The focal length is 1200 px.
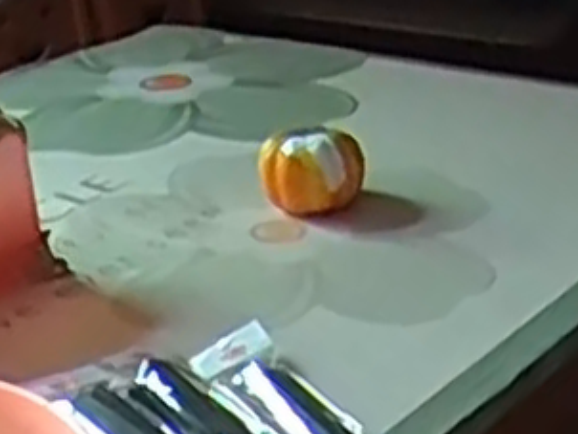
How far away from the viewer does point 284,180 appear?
2.993 ft

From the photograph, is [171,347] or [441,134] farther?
[441,134]

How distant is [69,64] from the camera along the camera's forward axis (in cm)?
136.8

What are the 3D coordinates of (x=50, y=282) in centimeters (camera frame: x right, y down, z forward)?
(-17.2, 4.7, 86.5)

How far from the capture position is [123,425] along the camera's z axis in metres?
0.630

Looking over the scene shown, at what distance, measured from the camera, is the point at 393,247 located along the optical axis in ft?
2.784

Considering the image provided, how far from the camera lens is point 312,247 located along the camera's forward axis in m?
0.870

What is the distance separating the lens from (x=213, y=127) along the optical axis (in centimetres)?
112.4

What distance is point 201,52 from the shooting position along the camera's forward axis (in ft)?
4.426

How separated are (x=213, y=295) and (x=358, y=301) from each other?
0.335 feet

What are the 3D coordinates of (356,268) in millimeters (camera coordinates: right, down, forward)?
(47, 36, 828)

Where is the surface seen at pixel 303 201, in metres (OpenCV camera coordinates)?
(0.011, -0.011, 0.913)

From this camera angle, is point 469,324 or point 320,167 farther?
point 320,167

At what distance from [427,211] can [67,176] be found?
12.33 inches

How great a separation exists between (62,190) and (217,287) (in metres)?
0.234

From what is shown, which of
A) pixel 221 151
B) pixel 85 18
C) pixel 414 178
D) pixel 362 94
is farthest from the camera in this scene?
pixel 85 18

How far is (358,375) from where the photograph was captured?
2.390ft

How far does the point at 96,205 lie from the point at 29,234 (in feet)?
0.455

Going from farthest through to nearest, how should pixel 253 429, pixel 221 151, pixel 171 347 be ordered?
1. pixel 221 151
2. pixel 171 347
3. pixel 253 429

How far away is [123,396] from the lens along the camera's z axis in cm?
66.8

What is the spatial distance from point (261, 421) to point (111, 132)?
55.9 centimetres

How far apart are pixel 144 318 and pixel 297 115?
36.8 centimetres

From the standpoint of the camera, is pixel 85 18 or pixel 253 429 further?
pixel 85 18
